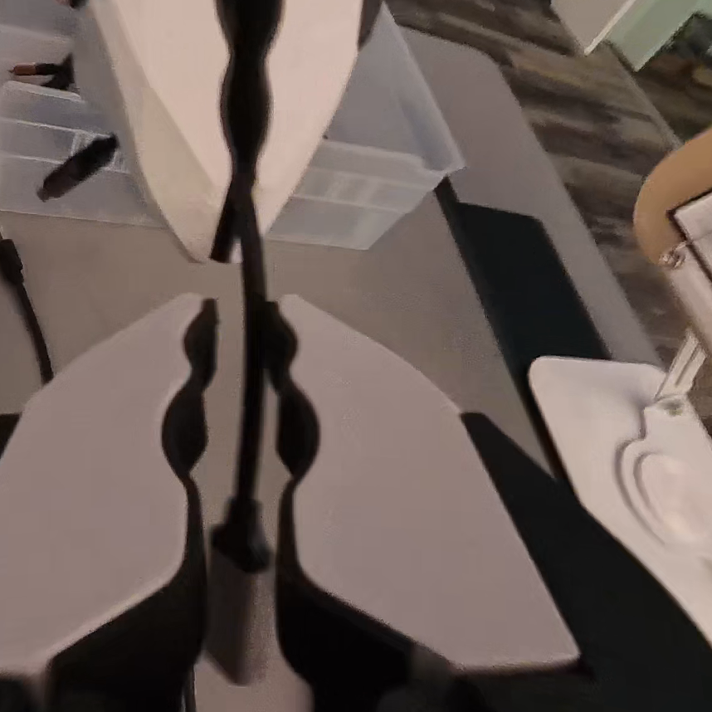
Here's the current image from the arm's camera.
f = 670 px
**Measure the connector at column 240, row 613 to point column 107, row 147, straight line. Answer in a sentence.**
The distance is about 18.7 cm.

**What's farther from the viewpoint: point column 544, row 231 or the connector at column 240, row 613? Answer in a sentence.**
Point column 544, row 231, it's more distant.

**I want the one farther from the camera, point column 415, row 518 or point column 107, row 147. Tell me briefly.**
Point column 107, row 147, I'd say.

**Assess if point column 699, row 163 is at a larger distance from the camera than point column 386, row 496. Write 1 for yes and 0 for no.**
1

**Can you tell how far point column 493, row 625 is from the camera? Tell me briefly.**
Maybe 7.1 cm.

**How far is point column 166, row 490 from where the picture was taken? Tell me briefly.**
About 8.1 cm from the camera.

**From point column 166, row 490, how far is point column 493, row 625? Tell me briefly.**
Just about 4.0 cm.

